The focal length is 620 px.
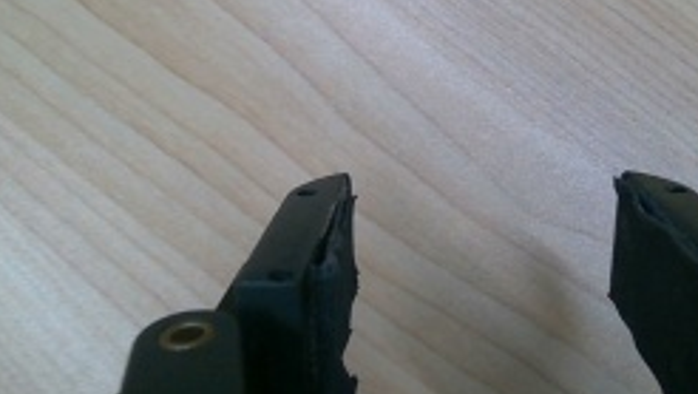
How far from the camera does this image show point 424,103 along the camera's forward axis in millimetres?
132

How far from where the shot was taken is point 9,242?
0.438 ft

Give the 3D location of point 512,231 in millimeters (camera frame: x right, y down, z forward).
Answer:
(33, 7, 123)

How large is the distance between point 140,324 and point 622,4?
0.406 ft

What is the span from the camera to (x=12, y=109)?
0.462 feet

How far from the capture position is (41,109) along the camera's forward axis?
0.460ft

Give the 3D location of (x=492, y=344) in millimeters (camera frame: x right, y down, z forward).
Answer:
(28, 29, 118)

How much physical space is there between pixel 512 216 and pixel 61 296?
9.1 cm

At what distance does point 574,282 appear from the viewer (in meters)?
0.119

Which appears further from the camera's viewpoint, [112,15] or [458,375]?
[112,15]

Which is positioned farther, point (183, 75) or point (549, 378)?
point (183, 75)

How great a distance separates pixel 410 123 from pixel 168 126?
51 millimetres

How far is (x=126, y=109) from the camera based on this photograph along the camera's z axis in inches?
5.45

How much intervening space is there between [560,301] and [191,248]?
2.94 inches

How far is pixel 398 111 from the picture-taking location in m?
0.132

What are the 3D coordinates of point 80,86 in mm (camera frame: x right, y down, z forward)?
(-57, -24, 141)

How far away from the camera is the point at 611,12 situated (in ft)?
0.435

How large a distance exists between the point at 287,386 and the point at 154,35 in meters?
0.098

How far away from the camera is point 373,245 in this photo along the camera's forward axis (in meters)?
0.125

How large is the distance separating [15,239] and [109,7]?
0.054 m
